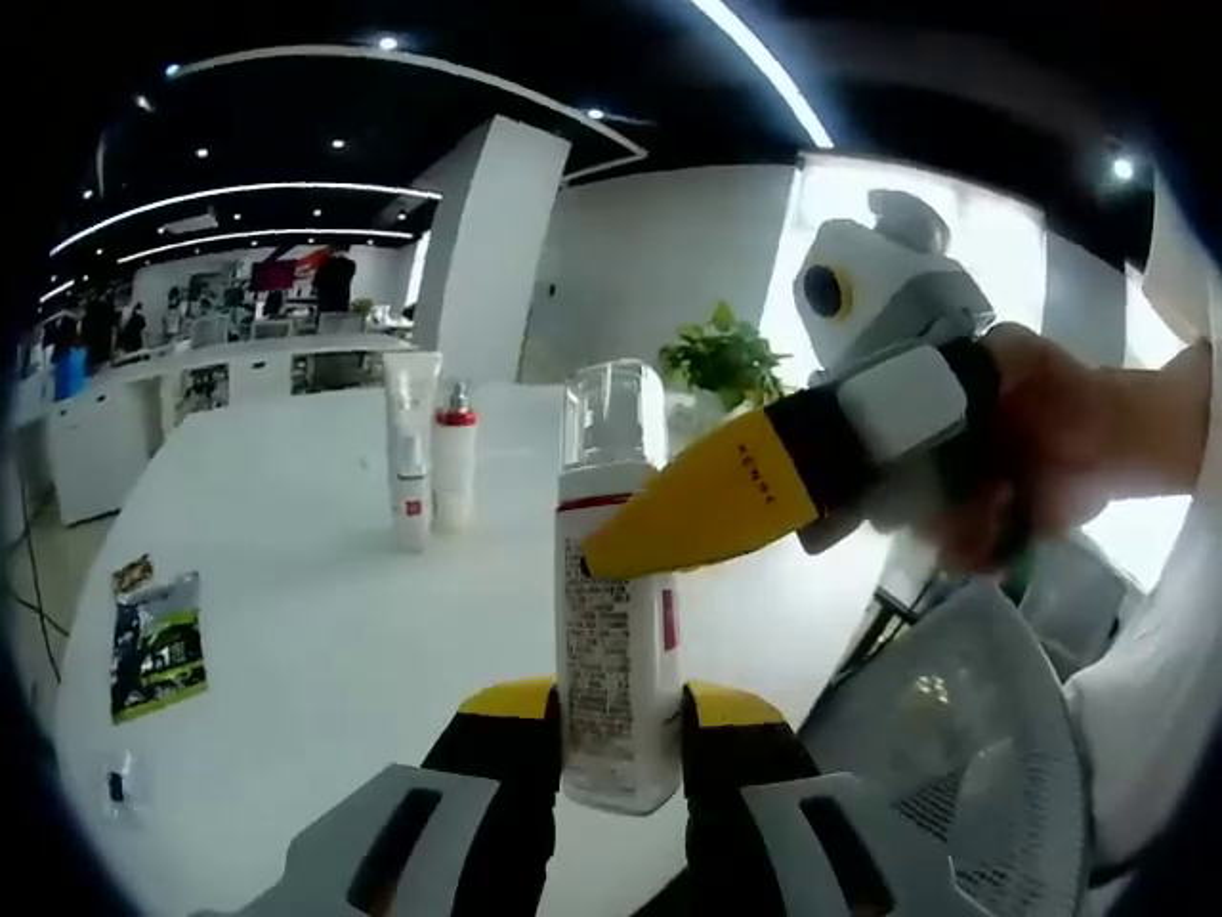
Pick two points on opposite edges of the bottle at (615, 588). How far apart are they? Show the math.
True size: about 2.8 cm
Edges: (556, 591), (677, 585)
Size in the image = sqrt((677 - 556)^2 + (591 - 585)^2) = 121 px
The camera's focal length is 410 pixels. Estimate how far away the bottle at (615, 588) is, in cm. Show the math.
Depth = focal length * true size / size in the image = 410 * 2.8 / 121 = 9.5 cm
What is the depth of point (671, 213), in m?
2.45
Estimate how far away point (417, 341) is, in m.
2.54
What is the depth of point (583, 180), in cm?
287.1
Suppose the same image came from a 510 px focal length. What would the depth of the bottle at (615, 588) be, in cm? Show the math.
Depth = focal length * true size / size in the image = 510 * 2.8 / 121 = 11.8 cm
